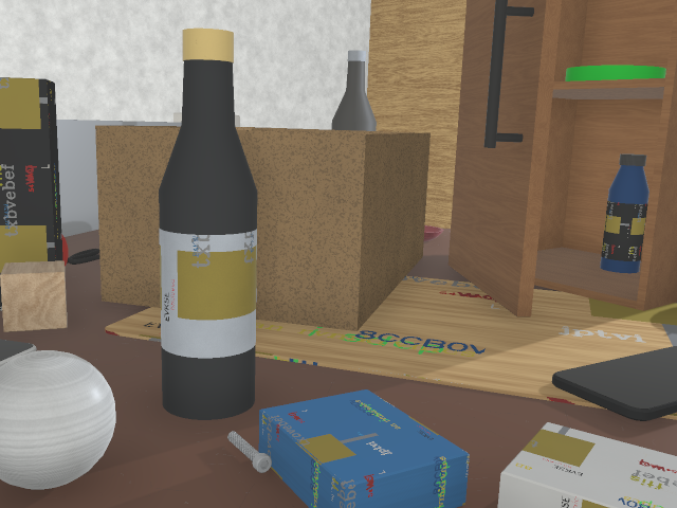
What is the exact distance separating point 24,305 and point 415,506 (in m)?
0.400

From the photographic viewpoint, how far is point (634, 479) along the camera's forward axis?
1.017 ft

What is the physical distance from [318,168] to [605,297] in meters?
0.362

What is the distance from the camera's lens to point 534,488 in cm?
30.4

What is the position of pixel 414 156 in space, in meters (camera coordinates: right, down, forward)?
(0.089, -0.116, 0.817)

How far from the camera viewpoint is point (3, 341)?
1.710 feet

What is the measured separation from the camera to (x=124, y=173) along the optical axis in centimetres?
63.8

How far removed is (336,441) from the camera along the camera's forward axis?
33.4 centimetres

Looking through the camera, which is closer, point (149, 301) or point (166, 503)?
point (166, 503)

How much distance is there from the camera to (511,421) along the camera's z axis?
434 millimetres

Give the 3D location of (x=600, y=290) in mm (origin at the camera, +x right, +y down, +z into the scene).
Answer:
(287, 40, 759)

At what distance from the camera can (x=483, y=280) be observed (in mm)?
757

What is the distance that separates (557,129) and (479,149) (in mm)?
256

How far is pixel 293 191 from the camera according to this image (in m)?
0.596

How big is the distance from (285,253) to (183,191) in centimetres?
22.3
